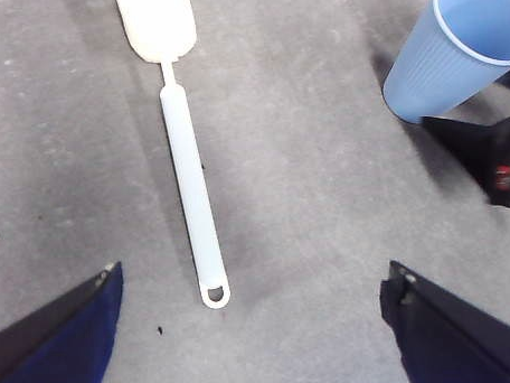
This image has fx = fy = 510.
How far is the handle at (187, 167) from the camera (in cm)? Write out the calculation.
True span: about 16.9 cm
Edge pixels: (168, 82), (218, 307)
Span in the image = sqrt((218 - 168)^2 + (307 - 82)^2) = 230 px
Depth = focal length * true span / span in the image = 510 * 16.9 / 230 = 37.5 cm
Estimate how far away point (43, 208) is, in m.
0.351
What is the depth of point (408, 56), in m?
0.398
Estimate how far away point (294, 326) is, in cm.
35.2
